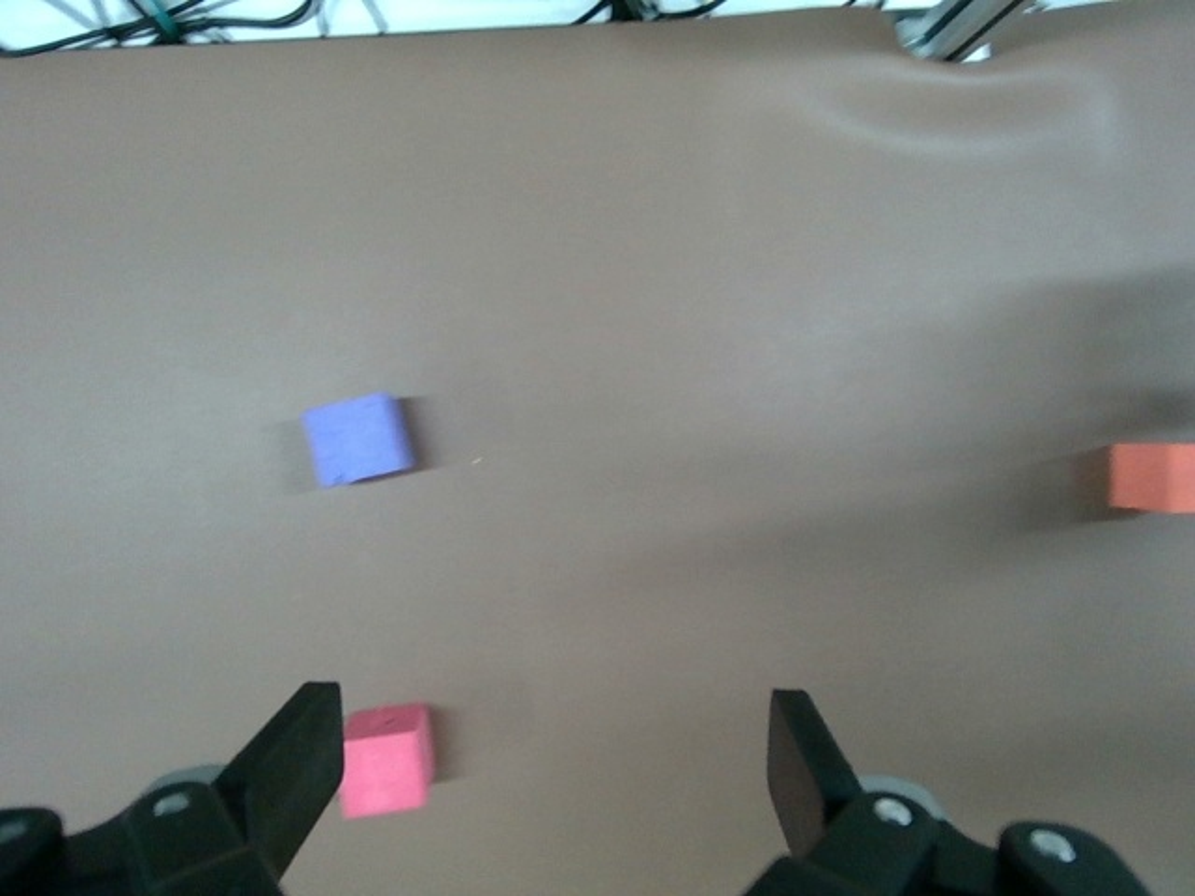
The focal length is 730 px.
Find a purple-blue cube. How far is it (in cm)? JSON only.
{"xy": [357, 441], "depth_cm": 54.0}
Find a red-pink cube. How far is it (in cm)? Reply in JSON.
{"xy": [387, 760], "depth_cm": 54.8}
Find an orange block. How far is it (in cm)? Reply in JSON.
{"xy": [1151, 480], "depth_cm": 63.4}
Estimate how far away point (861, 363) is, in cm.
64.4
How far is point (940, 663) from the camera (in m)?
0.661
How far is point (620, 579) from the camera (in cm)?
62.2
